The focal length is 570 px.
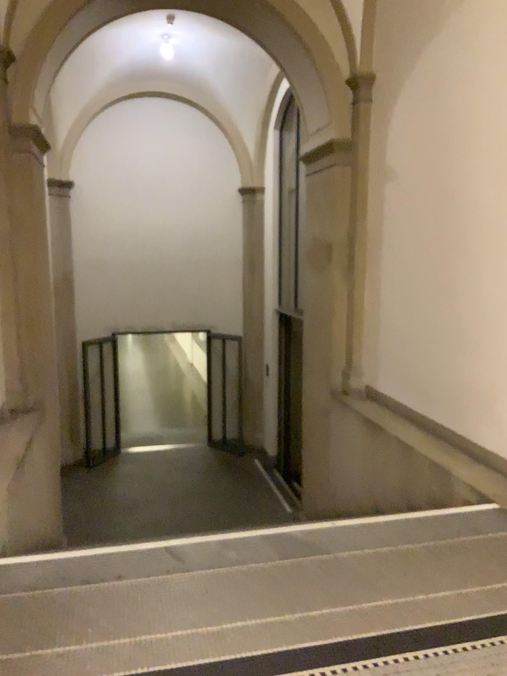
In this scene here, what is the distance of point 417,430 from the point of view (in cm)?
471

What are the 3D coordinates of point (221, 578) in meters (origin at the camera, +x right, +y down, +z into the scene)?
(-0.15, 1.10, 2.57)

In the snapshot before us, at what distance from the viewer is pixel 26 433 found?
14.3ft

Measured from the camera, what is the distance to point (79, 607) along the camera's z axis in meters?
2.38

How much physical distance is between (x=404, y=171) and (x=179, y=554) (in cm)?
371

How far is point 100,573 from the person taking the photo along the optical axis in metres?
2.62

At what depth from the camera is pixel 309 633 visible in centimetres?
221

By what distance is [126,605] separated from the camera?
2.39m

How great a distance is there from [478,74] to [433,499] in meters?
2.99

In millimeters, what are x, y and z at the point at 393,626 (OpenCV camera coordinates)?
(553, 1154, 2262)

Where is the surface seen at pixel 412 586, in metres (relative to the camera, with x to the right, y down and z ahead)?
(0.70, 1.11, 2.53)

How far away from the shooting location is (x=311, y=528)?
304cm

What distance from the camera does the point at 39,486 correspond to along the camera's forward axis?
4.14 metres

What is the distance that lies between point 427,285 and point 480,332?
794 mm

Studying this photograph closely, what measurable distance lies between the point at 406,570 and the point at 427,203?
9.70 ft

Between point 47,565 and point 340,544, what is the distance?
1431mm

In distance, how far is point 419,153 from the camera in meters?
4.66
